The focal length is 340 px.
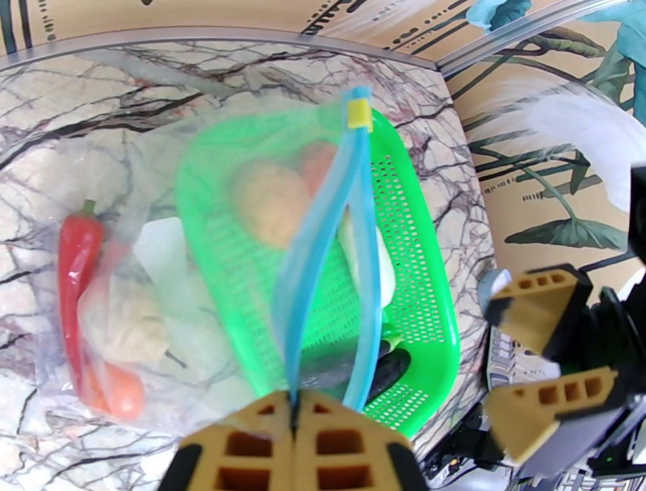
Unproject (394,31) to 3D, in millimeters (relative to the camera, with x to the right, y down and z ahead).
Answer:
(166, -365, 491)

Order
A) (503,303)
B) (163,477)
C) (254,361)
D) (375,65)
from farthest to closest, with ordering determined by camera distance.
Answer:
(375,65) → (254,361) → (503,303) → (163,477)

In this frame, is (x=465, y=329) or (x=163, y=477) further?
(x=465, y=329)

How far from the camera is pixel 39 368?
0.234 metres

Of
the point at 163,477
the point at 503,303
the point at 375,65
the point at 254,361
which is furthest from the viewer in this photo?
the point at 375,65

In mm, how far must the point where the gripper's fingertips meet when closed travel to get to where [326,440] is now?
20

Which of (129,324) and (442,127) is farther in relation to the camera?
(442,127)

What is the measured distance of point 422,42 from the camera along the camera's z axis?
0.542m

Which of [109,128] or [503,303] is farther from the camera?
[109,128]

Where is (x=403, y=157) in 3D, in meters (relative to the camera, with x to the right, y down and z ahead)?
(0.120, -0.096, 0.374)

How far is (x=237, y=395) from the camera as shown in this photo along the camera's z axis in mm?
327

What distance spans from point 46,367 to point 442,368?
0.469 metres

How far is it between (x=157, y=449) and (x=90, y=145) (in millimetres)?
324

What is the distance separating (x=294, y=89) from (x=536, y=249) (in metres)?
0.607

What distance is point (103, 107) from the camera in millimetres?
305

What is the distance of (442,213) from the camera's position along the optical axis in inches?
21.96

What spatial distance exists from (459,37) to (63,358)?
0.817 meters

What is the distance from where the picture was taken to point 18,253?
0.798 ft

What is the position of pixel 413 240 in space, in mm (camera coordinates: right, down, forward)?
(140, 0, 402)

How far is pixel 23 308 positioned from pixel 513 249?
0.871 metres

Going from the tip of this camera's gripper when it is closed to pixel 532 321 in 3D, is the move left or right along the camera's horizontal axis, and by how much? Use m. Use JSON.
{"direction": "right", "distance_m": 0.141}

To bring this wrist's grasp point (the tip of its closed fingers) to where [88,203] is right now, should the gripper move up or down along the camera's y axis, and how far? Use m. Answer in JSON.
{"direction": "up", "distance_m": 0.085}

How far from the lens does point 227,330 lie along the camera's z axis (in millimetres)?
263

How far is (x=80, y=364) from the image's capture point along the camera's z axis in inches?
10.11

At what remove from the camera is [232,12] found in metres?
0.357

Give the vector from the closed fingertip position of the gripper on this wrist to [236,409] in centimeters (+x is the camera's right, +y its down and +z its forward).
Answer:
(-7.0, 13.0, 23.2)

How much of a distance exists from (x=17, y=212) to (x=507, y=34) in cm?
86.1
